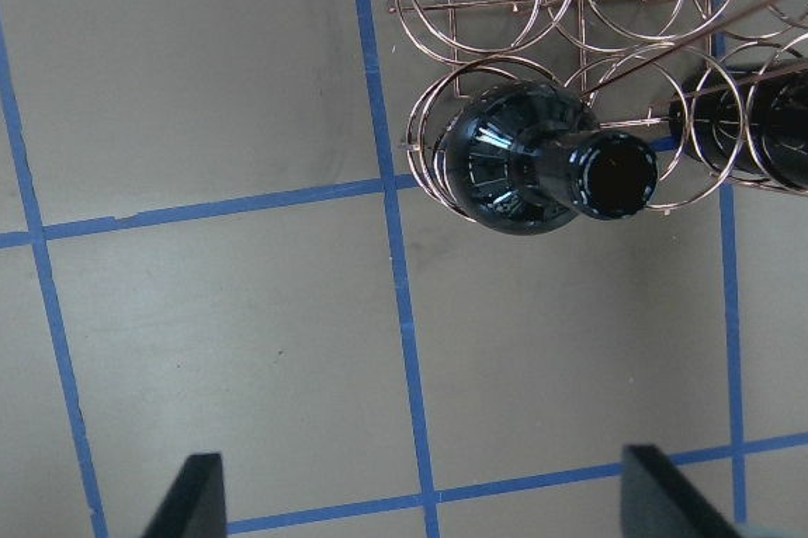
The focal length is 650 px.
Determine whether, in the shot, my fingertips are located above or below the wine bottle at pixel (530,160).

In the shot, the fingertips are below the wine bottle at pixel (530,160).

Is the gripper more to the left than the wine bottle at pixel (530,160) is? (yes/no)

Yes

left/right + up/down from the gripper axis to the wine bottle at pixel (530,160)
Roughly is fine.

The gripper should go 5 cm right and 7 cm up.

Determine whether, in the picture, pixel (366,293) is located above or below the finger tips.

Pixel (366,293) appears above the finger tips in the picture.

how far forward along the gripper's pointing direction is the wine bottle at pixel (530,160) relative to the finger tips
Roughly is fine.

It's 10 cm.

